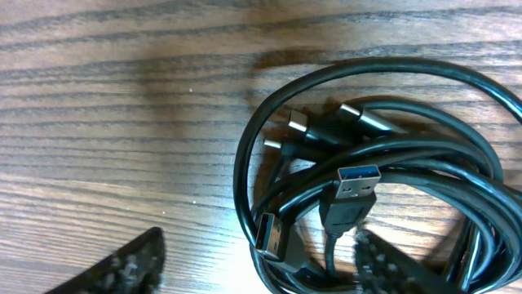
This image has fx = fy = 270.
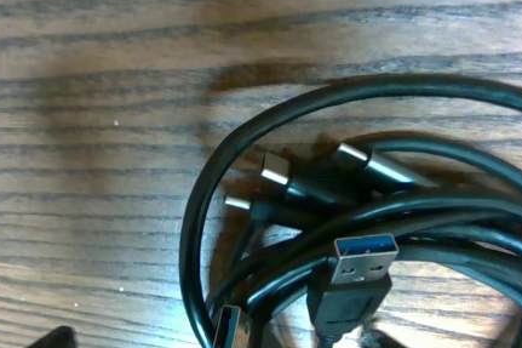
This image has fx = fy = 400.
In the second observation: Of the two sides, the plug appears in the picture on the right.
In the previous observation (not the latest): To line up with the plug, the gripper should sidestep right.
